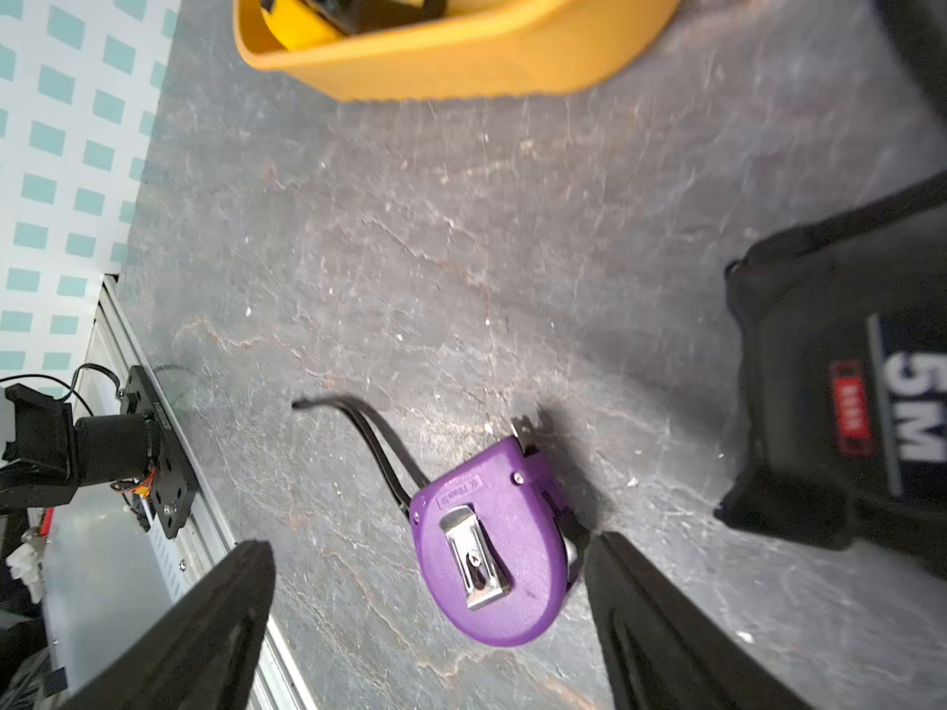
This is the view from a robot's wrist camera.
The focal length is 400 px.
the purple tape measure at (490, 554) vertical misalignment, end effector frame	Down 5.1 centimetres
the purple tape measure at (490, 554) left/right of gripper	Right
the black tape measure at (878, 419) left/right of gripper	Right
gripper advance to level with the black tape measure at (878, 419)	1.1 centimetres
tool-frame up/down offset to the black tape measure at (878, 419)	Up 3.4 centimetres
